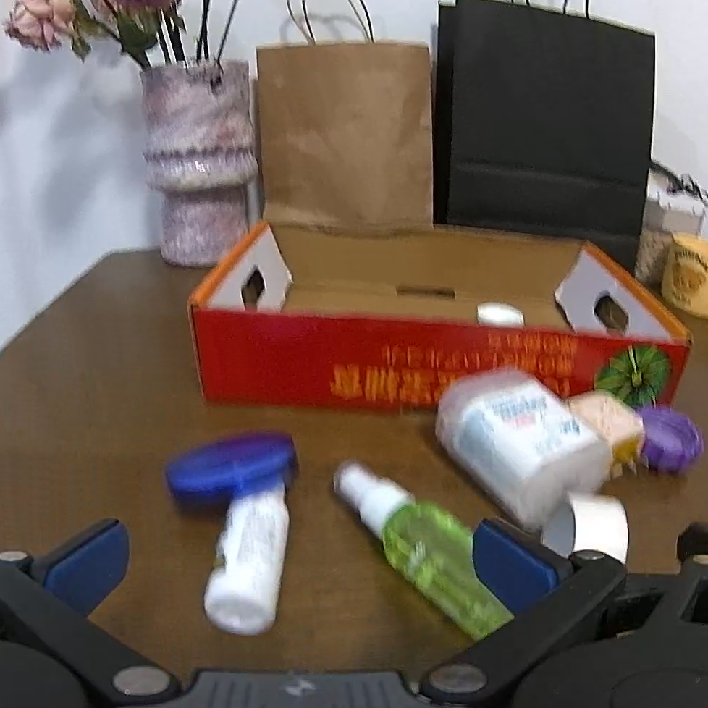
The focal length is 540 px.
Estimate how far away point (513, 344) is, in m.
0.30
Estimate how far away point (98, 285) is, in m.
0.58
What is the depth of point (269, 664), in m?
0.19
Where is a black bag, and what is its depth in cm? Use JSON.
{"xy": [544, 104], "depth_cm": 49.1}
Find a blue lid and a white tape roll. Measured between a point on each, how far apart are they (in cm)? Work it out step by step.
Blue lid: pixel (234, 467), depth ≈ 24.5 cm
White tape roll: pixel (588, 522), depth ≈ 19.5 cm
Difference in the image plane ≈ 15.0 cm
Depth difference = 24.5 − 19.5 = 5.0 cm
Total distance = √(difference in the image plane² + depth difference²) = √(15.0² + 5.0²) = 15.8 cm
